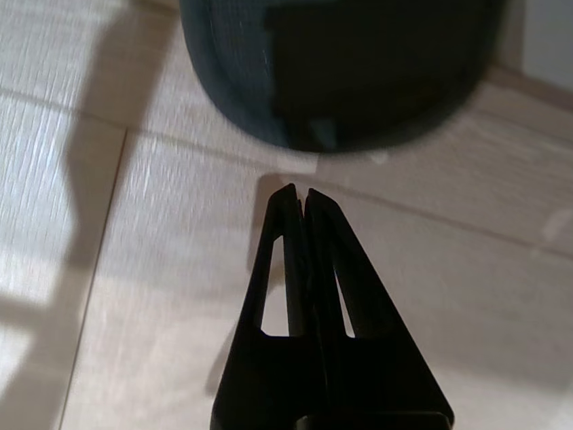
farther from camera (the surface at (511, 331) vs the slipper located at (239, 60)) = surface at (511, 331)
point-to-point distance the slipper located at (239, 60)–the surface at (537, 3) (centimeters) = 12.6
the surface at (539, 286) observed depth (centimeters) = 21.1
